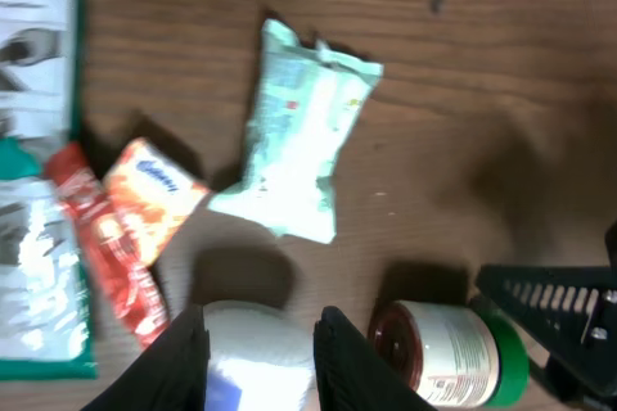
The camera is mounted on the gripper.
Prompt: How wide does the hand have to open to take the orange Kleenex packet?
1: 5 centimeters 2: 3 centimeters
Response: 1

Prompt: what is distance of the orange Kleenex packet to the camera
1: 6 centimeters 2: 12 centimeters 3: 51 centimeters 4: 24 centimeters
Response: 4

